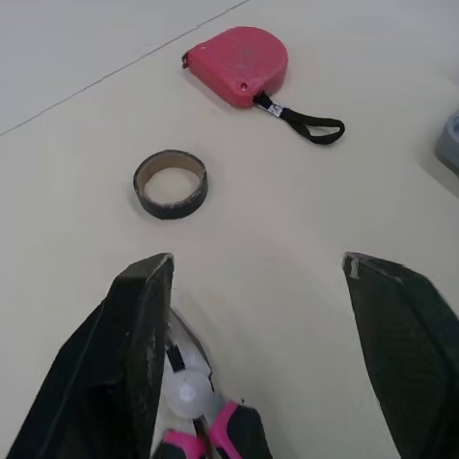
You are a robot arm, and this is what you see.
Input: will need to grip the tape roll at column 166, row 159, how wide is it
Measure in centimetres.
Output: 4.3 cm
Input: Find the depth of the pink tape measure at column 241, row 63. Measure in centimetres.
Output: 25.2 cm
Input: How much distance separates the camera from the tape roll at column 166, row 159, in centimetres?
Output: 23.5 cm
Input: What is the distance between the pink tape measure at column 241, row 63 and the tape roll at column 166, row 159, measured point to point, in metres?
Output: 0.085 m
